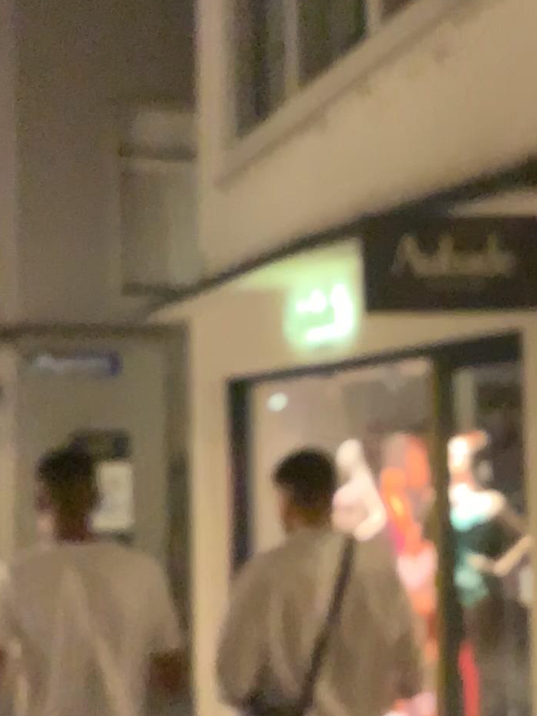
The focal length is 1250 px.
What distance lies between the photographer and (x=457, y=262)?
4.62m

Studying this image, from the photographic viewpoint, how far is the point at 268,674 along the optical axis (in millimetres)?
3245

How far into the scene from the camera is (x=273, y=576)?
328cm

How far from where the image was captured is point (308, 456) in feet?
11.2

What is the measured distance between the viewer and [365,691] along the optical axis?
3.30 meters

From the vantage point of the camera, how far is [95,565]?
10.4 ft

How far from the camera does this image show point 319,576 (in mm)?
3268

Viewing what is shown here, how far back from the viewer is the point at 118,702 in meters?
3.15

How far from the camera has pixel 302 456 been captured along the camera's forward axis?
342 centimetres
